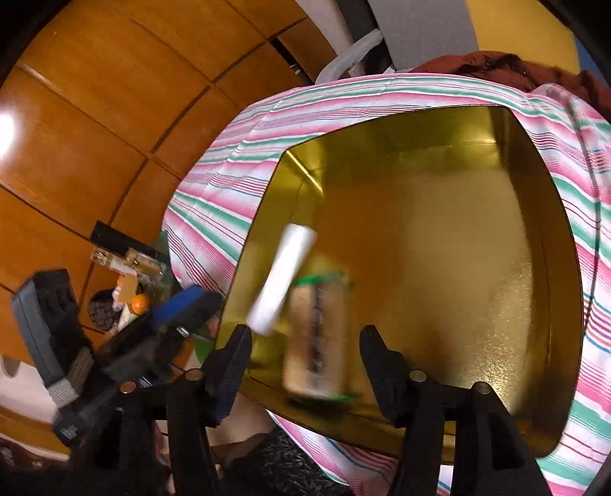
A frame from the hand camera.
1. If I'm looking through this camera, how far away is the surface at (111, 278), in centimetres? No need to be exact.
66 cm, roughly.
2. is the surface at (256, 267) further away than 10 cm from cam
yes
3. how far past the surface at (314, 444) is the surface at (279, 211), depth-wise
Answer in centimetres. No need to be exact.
Roughly 11 cm farther from the camera.
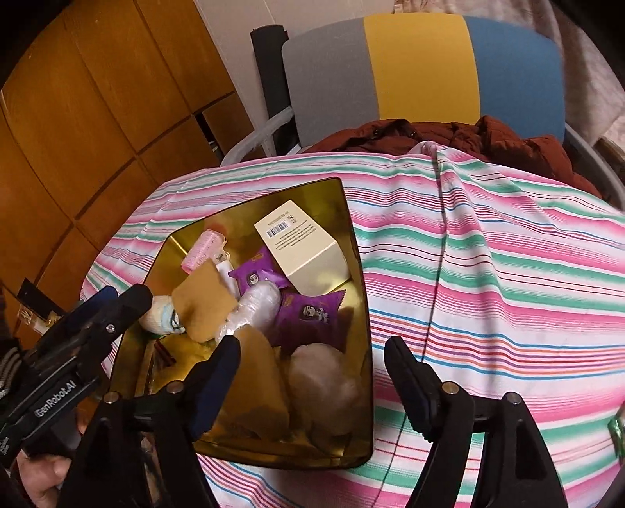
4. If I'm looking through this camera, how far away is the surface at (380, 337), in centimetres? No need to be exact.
19 cm, roughly.
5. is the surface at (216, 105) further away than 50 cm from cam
yes
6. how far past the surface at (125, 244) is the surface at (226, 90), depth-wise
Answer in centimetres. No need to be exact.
Roughly 51 cm farther from the camera.
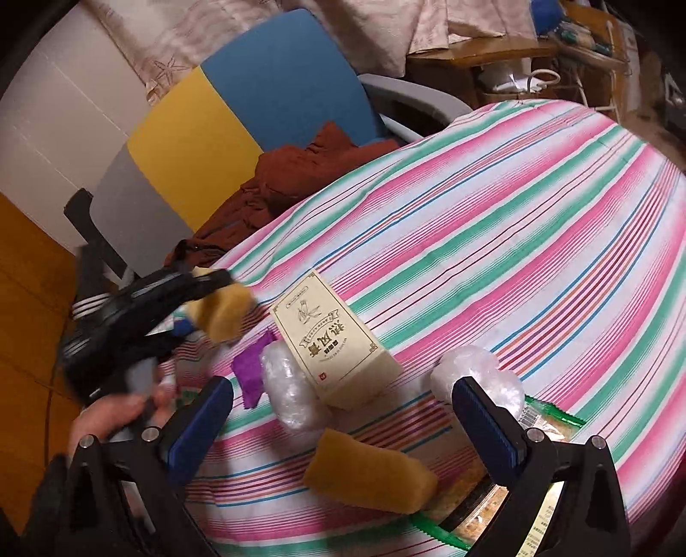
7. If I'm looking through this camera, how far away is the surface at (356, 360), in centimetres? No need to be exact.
16 cm, roughly.
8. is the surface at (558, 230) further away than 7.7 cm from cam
yes
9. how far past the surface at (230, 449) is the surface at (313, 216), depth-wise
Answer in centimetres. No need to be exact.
Roughly 9 cm farther from the camera.
